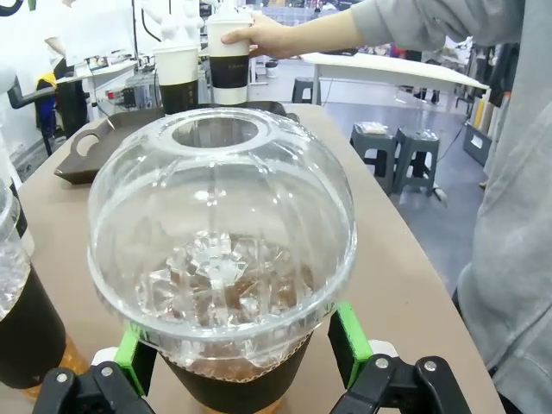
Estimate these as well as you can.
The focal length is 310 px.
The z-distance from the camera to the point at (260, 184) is 7.8 cm.
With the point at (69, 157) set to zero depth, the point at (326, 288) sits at -36.5 cm.
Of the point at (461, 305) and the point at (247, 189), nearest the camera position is the point at (247, 189).
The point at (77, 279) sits 26.4 cm from the camera.
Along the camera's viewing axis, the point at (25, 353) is 11.6 cm out.
